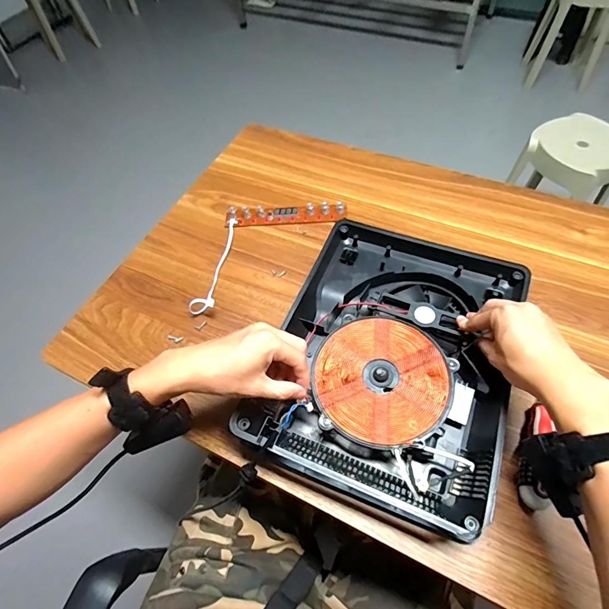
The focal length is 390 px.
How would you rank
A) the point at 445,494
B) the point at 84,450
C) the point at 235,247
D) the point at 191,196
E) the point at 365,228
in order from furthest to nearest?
the point at 191,196 > the point at 235,247 > the point at 365,228 > the point at 445,494 > the point at 84,450

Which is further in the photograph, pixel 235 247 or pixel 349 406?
pixel 235 247

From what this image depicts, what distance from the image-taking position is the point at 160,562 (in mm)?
599

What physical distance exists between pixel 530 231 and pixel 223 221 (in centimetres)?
50.2

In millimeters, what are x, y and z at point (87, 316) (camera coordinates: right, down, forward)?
(-326, 18, 589)

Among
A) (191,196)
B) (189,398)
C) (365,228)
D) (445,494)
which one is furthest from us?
(191,196)

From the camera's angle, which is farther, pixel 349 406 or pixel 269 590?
pixel 269 590

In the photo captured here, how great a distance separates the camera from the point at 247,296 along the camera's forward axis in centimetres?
59.4

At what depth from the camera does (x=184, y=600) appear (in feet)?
1.65

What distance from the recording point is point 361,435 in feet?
1.37

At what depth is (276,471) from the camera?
45.2 cm

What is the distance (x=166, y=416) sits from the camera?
0.42m

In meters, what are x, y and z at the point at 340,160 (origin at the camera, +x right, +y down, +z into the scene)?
(0.068, -0.273, 0.744)

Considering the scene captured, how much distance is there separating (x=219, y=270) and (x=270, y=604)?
0.46m

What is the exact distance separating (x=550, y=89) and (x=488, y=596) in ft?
8.42

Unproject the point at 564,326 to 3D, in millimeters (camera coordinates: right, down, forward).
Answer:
(356, 30, 537)

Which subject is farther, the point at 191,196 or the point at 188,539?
the point at 191,196

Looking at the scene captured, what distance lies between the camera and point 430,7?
225.0cm

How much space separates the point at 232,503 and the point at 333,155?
625 mm

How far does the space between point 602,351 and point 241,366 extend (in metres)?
0.46

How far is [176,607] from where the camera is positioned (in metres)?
0.50

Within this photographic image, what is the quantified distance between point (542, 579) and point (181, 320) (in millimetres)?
517

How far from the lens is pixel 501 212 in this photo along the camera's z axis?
25.46 inches
